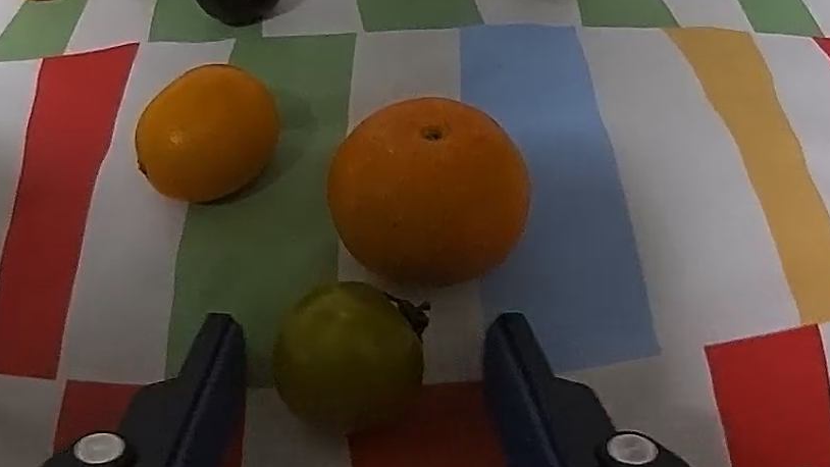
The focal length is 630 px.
the large orange at x=429, y=189 how wide
Report lengths in m. Roughly is fine. Digits only.
0.04
what depth is the large orange at x=429, y=189 at
Report lengths in m. Roughly is fine. Digits only.
0.12
What is the distance between the striped cloth at x=763, y=122 and the large orange at x=429, y=189, measured point to point in m? Roughly is fine. Digits only.
0.12
How far does the camera sit from the striped cloth at x=763, y=122 in m? Roughly is fine. Digits only.
0.16
